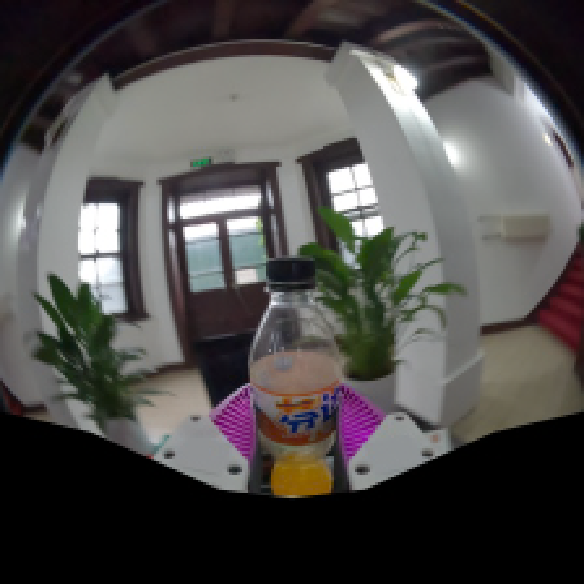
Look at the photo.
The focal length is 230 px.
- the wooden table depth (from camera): No wooden table in view
